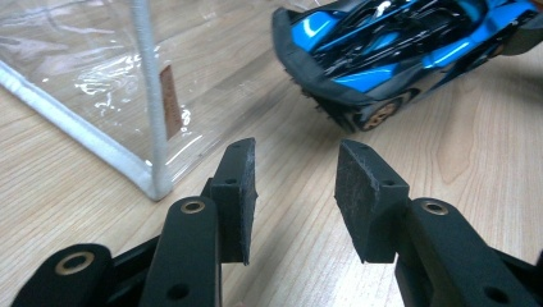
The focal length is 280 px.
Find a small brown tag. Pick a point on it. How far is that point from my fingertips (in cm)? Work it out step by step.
Where the fingertips would meet: pixel (295, 172), depth ~ 11.4 cm
Small brown tag: pixel (170, 100), depth ~ 12.3 cm
Ahead = object depth - fingertip depth = 12.3 - 11.4 = 0.9 cm
Right of the fingertips ~ -5.4 cm
Down from the fingertips ~ -3.1 cm
Straight-line distance = sqrt(ahead**2 + right**2 + down**2) = sqrt(0.9**2 + (-5.4)**2 + (-3.1)**2) = 6.3 cm
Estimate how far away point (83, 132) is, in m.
0.146
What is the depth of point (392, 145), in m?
0.189
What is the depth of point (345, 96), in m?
0.121
